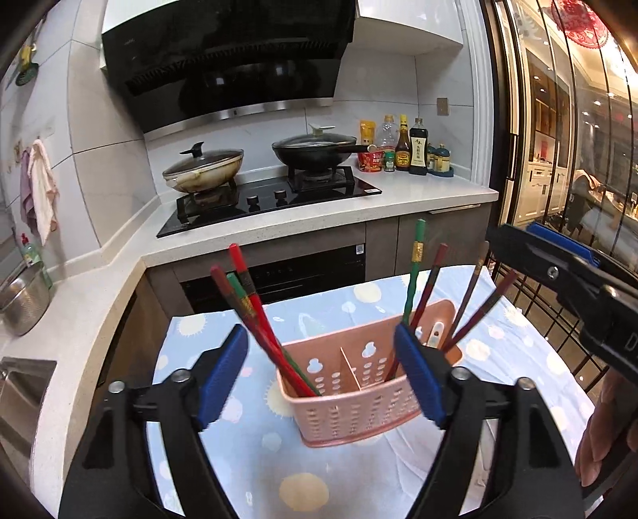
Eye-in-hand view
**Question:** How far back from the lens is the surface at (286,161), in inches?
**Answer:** 33.2

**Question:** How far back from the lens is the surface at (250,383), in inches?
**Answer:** 12.3

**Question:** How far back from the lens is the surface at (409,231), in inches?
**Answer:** 31.1

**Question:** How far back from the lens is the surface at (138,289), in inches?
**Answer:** 20.7

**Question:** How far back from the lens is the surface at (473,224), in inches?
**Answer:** 34.4

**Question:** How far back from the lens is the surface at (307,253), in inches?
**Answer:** 28.5

